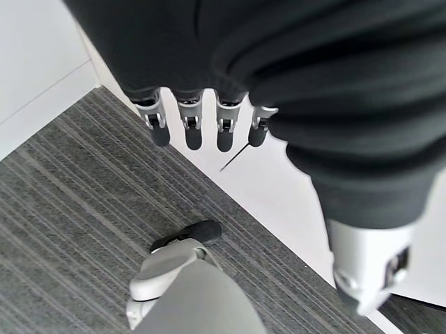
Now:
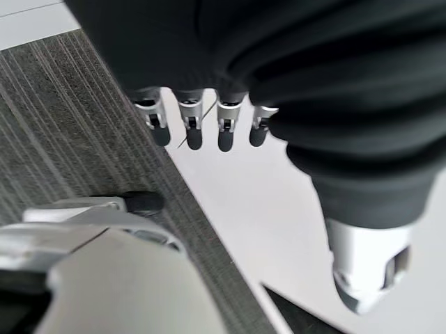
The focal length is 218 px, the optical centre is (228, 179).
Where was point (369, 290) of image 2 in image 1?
on the gripper
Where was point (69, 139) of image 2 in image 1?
[118, 196]
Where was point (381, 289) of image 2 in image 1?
on the gripper
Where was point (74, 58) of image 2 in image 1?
[97, 119]
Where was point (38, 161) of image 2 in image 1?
[98, 226]
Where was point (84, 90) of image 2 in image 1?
[116, 146]
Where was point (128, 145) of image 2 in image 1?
[170, 182]
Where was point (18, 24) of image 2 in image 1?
[41, 106]
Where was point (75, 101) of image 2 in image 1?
[111, 159]
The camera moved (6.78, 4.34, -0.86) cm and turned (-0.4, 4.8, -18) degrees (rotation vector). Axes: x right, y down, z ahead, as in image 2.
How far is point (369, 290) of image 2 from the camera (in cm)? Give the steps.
Same point in image 1: it moves with the camera, so can't triangulate
Estimated depth: about 8.3 cm
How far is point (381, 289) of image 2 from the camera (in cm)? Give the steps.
Same point in image 1: it moves with the camera, so can't triangulate
Estimated depth: about 8.0 cm
